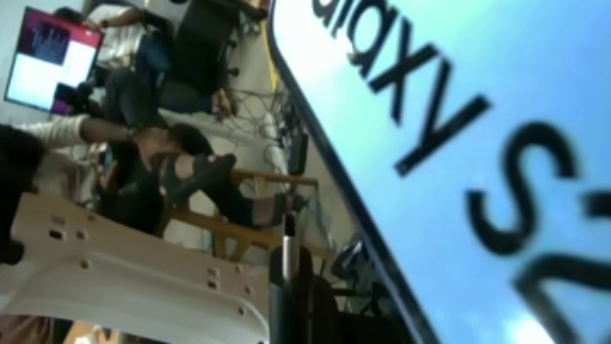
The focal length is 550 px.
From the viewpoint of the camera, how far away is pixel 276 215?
7.182 ft

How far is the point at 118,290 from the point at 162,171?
56.79 inches

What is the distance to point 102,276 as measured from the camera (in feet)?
1.071

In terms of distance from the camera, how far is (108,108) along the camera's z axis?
194.9cm

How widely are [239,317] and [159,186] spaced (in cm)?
143.7

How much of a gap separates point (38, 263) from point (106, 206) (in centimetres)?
152.8

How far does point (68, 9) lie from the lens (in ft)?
11.240

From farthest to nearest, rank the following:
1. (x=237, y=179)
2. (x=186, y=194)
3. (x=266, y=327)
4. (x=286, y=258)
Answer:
(x=237, y=179), (x=186, y=194), (x=266, y=327), (x=286, y=258)

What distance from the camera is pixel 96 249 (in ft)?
1.060

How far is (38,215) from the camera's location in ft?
1.029

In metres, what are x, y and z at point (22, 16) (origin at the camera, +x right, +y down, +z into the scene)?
(-1.249, -0.688, 2.417)

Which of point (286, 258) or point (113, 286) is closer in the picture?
point (286, 258)

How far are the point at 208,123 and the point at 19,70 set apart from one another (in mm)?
1054

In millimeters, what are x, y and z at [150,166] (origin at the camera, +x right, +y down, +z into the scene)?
(-499, -18, 1773)

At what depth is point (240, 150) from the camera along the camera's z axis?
9.685ft

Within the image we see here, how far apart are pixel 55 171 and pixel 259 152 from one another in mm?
1366

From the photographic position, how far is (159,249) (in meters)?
0.356

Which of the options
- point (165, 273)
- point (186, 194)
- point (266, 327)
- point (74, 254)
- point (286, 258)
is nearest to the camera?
point (286, 258)

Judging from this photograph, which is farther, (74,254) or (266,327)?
(266,327)

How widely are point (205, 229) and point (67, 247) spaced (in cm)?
174.2

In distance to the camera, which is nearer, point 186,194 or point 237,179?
point 186,194

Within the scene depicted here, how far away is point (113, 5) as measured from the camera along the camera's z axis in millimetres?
3433

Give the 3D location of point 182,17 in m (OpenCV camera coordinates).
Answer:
(-0.749, -0.941, 3.363)
